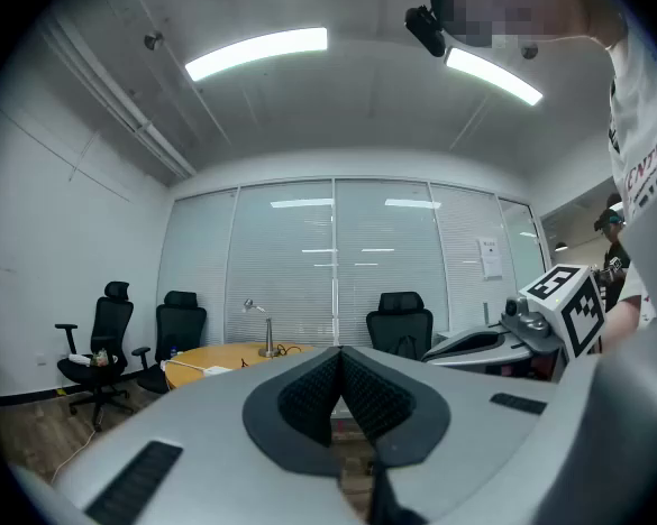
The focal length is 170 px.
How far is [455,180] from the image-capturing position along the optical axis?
1664mm

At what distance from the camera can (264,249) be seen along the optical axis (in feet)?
5.259

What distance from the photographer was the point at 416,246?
4.976 ft

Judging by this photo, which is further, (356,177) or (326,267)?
(356,177)

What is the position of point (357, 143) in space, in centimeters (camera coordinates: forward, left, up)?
(182.6, -34.4, 148.6)

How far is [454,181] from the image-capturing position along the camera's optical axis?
65.39 inches

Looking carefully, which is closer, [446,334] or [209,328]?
[446,334]

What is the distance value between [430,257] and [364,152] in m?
1.435

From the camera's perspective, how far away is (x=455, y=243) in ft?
4.920

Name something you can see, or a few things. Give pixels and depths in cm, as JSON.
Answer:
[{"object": "table", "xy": [211, 360], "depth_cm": 80.2}]

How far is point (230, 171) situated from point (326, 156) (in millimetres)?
1217

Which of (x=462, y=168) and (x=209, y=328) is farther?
(x=462, y=168)

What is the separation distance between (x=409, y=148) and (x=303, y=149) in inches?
52.16

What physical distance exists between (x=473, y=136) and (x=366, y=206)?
234.3 cm

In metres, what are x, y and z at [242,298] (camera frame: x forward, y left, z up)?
(1.515, 0.829, -0.346)

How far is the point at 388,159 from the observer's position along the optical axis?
5.755 ft

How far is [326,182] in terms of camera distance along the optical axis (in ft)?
5.657

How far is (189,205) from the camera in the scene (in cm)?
181.2
